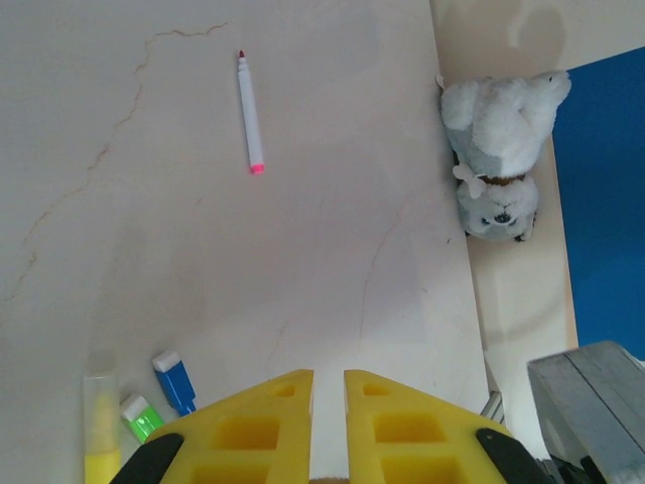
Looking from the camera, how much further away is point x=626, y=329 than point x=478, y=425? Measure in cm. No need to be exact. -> Point x=626, y=329 is 48 centimeters farther back.
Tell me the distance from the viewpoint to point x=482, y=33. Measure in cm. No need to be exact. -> The camera is 59 centimeters from point x=482, y=33.
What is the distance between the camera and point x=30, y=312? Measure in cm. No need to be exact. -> Point x=30, y=312 sits about 18 centimeters away.
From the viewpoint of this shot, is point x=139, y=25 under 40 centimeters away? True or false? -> true
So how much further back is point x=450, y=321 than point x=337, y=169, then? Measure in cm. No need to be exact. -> It's 17 centimeters farther away.
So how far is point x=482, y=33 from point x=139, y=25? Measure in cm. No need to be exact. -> 53 centimeters
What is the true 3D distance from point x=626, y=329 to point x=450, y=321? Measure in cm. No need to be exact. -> I get 25 centimeters.
